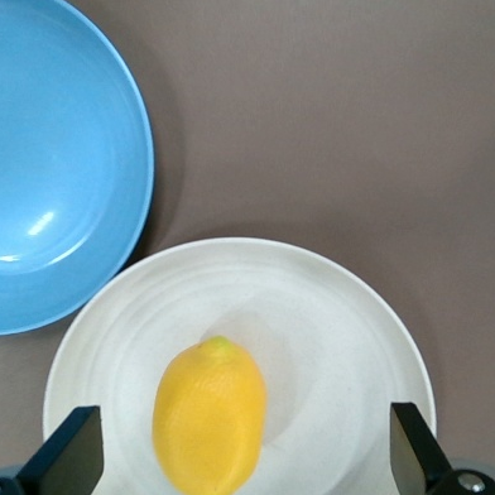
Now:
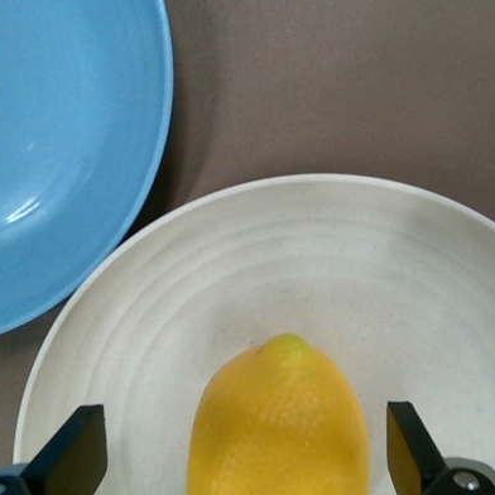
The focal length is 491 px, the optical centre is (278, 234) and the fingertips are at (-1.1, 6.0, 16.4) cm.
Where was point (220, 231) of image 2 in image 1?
[182, 266]
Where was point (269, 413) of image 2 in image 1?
[201, 383]
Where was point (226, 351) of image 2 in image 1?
[184, 343]
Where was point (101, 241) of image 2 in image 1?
[104, 270]
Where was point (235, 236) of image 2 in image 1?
[192, 269]
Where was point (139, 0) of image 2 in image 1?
[132, 110]
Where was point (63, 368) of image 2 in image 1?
[77, 351]
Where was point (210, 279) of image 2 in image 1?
[175, 296]
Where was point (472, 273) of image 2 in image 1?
[346, 300]
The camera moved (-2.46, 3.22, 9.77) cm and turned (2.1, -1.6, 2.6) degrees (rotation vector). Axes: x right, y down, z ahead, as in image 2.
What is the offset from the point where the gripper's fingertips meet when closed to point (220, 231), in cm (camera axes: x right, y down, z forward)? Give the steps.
Match in image 1: (182, 266)
Lens distortion: small
With the camera's turn undone = (182, 266) rotated by (-2.1, 1.6, -2.6) degrees = (198, 288)
Parallax in y = 288 - 231 = 57 px
Pixels from centre = 288 - 234 = 54 px
Depth = (focal length * move down - pixels from centre * move ahead) / parallax = (491 * 3.22 - 54 * 9.77) / 57 = (1581.02 - 527.58) / 57 = 1053.44 / 57 = 18.5 cm
Right of the camera = (x - centre x) * depth / focal length = (220 - 278) * 18.5 / 491 = -2.2 cm
Down from the camera = (y - centre y) * depth / focal length = (231 - 234) * 18.5 / 491 = -0.1 cm
Offset = (right, down, depth) - fingertips = (-2.2, -0.1, 18.5) - (-1.1, 6.0, 16.4) = (-1.1, -6.1, 2.1) cm
Is that point where the fingertips would close? no
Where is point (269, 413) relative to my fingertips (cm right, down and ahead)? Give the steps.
Match in image 1: (201, 383)
Lens distortion: small
With the camera's turn undone = (201, 383) rotated by (-2.1, 1.6, -2.6) degrees = (221, 405)
Parallax in x = 221 - 269 = -48 px
Pixels from centre = 221 - 278 = -57 px
Depth = (focal length * move right - pixels from centre * move ahead) / parallax = (491 * (-2.46) - (-57) * 9.77) / (-48) = (-1207.86 - (-556.89)) / (-48) = -650.97 / (-48) = 13.6 cm
Right of the camera = (x - centre x) * depth / focal length = (269 - 278) * 13.6 / 491 = -0.2 cm
Down from the camera = (y - centre y) * depth / focal length = (413 - 234) * 13.6 / 491 = 5.0 cm
Offset = (right, down, depth) - fingertips = (-0.2, 5.0, 13.6) - (-1.1, 6.0, 16.4) = (0.9, -1.0, -2.8) cm
Is that point where the fingertips would close? maybe
